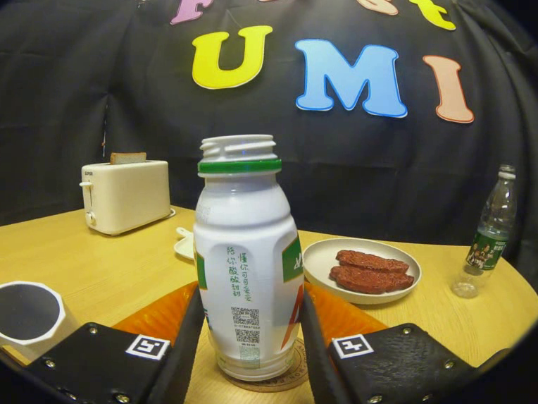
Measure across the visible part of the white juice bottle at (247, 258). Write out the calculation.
Real size ≈ 4.7 cm
Edges: (196, 265), (301, 251)
Apparent size = √((301 − 196)² + (265 − 251)²) = 106 px
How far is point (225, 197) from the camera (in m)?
0.09
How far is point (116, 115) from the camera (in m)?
0.84
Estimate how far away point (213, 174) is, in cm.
8.9
